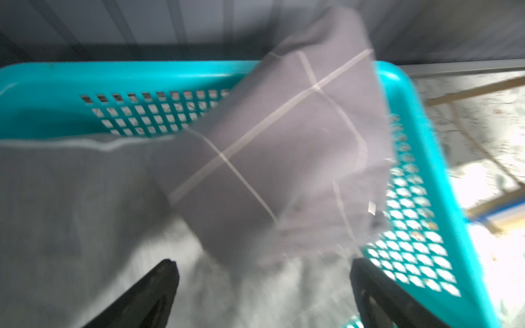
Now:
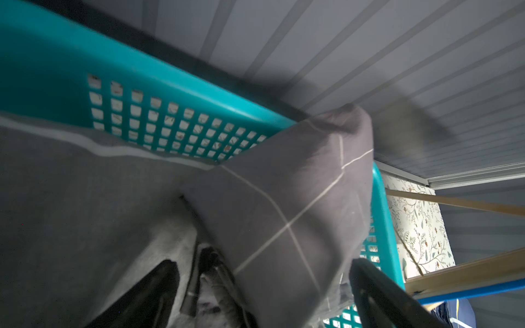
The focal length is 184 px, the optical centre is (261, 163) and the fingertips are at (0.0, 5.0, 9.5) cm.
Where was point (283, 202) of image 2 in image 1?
[216, 138]
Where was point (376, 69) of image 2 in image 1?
out of view
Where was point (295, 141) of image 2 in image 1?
[251, 80]
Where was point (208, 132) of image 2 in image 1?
[200, 105]
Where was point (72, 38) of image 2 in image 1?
[54, 75]
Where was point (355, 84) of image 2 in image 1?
out of view
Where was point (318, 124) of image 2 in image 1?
[280, 52]
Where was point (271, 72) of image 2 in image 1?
[247, 20]
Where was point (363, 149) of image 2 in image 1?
[349, 53]
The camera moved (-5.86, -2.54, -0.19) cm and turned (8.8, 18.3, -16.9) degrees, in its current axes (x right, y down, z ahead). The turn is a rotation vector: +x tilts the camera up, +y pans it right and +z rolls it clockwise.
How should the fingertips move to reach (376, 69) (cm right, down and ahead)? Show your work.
Match in image 1: out of view, so can't triangulate
Estimated depth ≈ 22.6 cm
Right of the camera ≈ 14.1 cm
Down from the camera ≈ -10.9 cm
From the fingertips = (right, down, depth) - fingertips = (14.1, -10.9, 22.6) - (0.0, 5.0, 9.5) = (14.1, -15.9, 13.1) cm
If I closed now, would that point be between the fingertips? no
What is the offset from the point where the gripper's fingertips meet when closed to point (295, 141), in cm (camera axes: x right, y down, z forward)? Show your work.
Match in image 1: (251, 80)
Lens distortion: small
Corrected for the turn = (251, 80) rotated by (-8.8, -18.3, 16.9) degrees = (213, 101)
Shift in x = 213 - 295 = -82 px
Pixels from centre = 213 - 261 = -48 px
Depth = (focal length * move right - pixels from centre * move ahead) / shift = (184 * (-5.86) - (-48) * (-0.19)) / (-82) = (-1078.24 - 9.12) / (-82) = -1087.36 / (-82) = 13.3 cm
Right of the camera ≈ 2.5 cm
Down from the camera ≈ -1.4 cm
From the fingertips = (right, down, depth) - fingertips = (2.5, -1.4, 13.3) - (0.0, 5.0, 9.5) = (2.5, -6.4, 3.8) cm
If I closed now, would that point be between the fingertips? no
